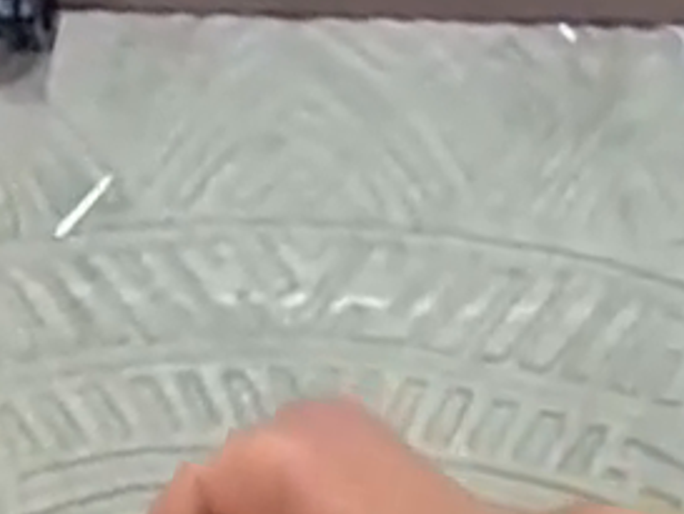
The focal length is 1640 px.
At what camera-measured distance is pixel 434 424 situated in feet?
1.076

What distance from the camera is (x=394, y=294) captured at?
344 mm

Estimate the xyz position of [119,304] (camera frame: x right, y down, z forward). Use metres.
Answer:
(-0.046, 0.010, 0.339)

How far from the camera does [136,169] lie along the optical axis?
35.8cm

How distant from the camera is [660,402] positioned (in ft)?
1.091

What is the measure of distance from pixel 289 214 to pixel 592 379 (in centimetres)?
7.4

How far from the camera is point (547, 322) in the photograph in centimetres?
34.1

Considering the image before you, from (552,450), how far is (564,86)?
93 millimetres

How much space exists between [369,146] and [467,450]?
0.076m

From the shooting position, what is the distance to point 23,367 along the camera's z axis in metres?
0.329

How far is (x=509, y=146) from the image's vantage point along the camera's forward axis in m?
0.366

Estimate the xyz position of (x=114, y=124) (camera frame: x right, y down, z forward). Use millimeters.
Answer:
(-51, -30, 364)

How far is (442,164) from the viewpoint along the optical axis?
362mm

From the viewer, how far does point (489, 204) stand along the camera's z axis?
357 millimetres

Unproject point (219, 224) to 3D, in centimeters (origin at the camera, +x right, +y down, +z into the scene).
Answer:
(-2.6, -0.7, 35.1)
